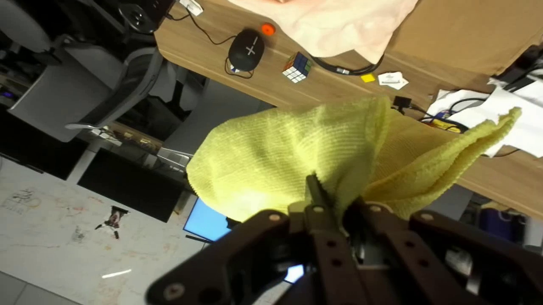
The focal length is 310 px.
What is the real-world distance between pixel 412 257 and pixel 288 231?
1.79 inches

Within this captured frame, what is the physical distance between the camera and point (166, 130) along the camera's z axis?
8.973 ft

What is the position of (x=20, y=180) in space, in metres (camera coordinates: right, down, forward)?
(-2.177, 0.228, 2.689)

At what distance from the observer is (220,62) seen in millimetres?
1126

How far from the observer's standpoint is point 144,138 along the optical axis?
2.492 m

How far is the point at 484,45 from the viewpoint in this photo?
389 millimetres

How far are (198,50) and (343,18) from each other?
86.3 cm

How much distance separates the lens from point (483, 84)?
774 mm

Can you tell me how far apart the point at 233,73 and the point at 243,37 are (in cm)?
27.5

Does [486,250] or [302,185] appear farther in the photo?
[302,185]

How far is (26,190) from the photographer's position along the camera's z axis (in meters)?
2.683

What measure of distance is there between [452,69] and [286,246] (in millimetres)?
831

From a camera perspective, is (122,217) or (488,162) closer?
(488,162)

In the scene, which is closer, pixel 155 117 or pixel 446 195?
pixel 446 195

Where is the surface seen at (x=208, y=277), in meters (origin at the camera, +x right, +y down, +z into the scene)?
(-0.018, 0.035, 0.089)

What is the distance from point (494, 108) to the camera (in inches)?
31.30

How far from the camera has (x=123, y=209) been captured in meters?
2.793

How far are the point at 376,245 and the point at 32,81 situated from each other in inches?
117.32

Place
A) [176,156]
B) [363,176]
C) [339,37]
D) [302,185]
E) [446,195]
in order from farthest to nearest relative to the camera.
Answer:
[176,156] → [446,195] → [339,37] → [302,185] → [363,176]

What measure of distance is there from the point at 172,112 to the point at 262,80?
764 millimetres

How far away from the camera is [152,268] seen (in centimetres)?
273.0

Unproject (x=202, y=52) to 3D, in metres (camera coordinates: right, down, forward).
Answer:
(-0.248, -0.364, 1.107)

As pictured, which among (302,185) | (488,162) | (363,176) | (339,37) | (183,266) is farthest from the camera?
(488,162)
